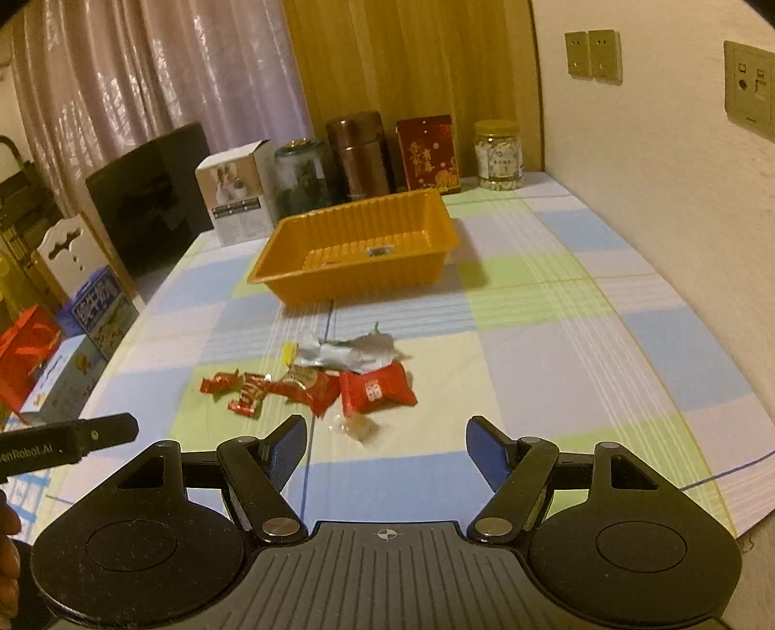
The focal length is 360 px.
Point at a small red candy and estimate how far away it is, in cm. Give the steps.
Pixel: (364, 392)
Opposite edges: (341, 393), (407, 382)
Apparent size = sqrt((407 - 341)^2 + (393 - 382)^2) = 67 px
True size ≈ 6.2 cm
Distance = focal length * true size / apparent size = 360 * 6.2 / 67 = 33.3 cm
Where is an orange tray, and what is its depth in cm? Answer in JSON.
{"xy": [343, 244], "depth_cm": 59.3}
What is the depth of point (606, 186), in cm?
49.6
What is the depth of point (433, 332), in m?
0.40
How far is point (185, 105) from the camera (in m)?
1.22
